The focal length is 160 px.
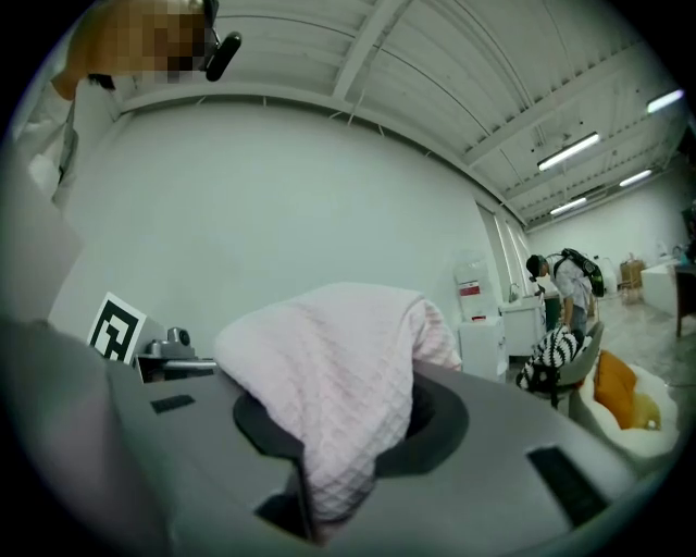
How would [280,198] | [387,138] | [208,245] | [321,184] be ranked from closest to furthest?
1. [208,245]
2. [280,198]
3. [321,184]
4. [387,138]

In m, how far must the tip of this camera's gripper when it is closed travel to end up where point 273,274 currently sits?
0.703

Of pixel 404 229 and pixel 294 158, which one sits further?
pixel 404 229

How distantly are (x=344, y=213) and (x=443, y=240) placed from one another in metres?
0.937

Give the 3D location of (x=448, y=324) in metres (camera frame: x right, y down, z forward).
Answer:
(0.746, 0.375, 1.122)

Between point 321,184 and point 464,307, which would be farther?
point 464,307

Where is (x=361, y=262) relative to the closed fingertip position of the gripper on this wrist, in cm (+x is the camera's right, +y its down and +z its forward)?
(6.5, -12.8, 81.3)

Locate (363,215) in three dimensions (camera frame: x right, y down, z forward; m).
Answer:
(0.079, -0.383, 1.007)

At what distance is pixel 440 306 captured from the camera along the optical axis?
1.122m

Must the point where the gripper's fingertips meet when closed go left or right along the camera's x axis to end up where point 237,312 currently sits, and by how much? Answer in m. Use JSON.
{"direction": "left", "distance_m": 0.480}

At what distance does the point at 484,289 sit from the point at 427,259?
0.498 metres

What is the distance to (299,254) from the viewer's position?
78.5cm

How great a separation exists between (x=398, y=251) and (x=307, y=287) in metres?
0.638

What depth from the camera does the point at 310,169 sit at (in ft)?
3.049

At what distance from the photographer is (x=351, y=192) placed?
101.6 cm

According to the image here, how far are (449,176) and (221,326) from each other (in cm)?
273.7

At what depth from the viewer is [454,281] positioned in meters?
1.261

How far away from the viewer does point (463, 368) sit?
107.3 centimetres

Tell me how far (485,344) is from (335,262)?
1.225 metres

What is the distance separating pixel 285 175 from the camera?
84.9 centimetres

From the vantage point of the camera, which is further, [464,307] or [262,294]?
[464,307]

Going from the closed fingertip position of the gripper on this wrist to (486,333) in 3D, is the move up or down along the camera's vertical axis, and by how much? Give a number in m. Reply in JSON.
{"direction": "down", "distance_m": 0.368}

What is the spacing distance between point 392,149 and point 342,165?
0.758 metres

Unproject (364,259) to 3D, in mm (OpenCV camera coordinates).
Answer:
(78, -95, 933)

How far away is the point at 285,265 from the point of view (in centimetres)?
74.4

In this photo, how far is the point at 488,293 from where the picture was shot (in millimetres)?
1021

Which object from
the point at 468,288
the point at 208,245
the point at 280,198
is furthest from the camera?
the point at 468,288
